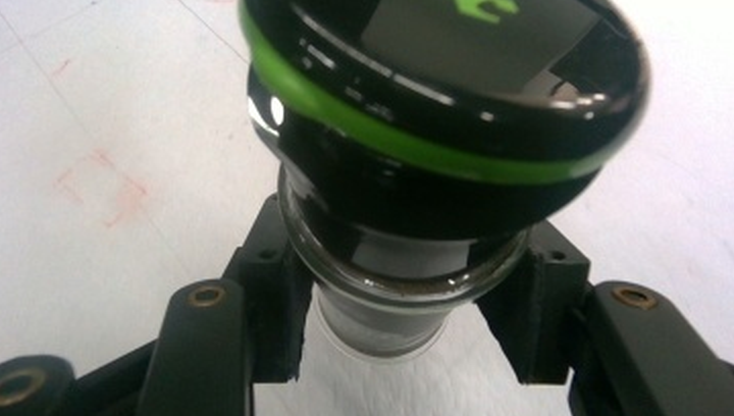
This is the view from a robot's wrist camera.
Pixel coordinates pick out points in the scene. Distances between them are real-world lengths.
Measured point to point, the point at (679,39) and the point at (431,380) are 0.230 metres apart.
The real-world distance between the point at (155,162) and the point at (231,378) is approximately 0.191 metres.
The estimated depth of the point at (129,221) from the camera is 0.202 metres.
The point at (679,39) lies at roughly 0.247 metres from the camera.
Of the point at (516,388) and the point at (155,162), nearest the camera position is the point at (516,388).
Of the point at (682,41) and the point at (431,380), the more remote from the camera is the point at (682,41).
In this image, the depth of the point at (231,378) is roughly 0.053 metres.
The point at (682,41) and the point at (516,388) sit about 0.213 metres from each other.
